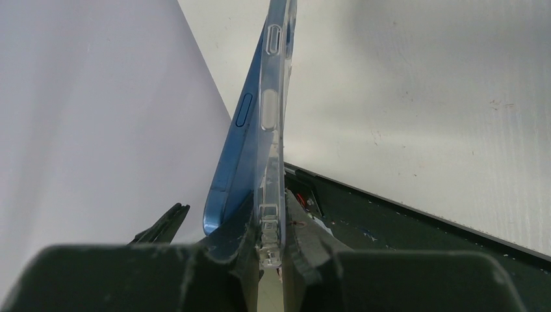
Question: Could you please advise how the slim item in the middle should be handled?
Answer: Gently, by its edges, without bending it.

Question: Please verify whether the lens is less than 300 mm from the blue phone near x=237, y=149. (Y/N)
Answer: Y.

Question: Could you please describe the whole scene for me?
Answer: A blue, phone-like object and a clear case-like piece are seen edge-on in the middle of the view, just above dark gripper parts. Pale, plain surfaces fill much of the background, with a dark strip running across the lower right.

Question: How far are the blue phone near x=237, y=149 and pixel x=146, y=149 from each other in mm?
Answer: 688 mm.

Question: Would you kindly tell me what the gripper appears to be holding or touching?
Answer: It seems to be a clear, case-like piece.

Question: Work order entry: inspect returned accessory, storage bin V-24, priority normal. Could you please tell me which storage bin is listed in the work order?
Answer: V-24

